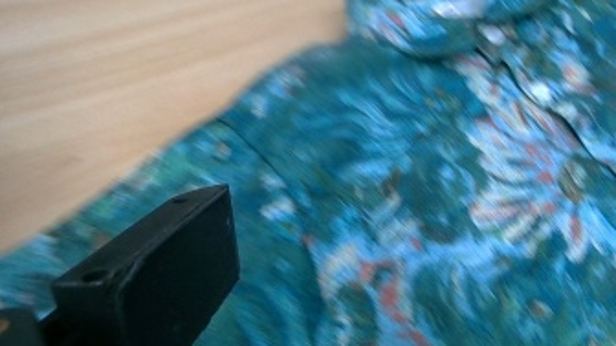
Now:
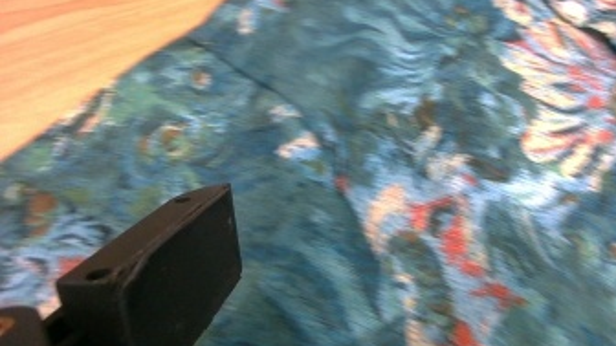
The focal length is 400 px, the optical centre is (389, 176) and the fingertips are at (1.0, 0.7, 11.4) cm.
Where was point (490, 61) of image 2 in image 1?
[457, 138]
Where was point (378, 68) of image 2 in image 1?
[358, 145]
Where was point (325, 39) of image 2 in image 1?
[317, 120]
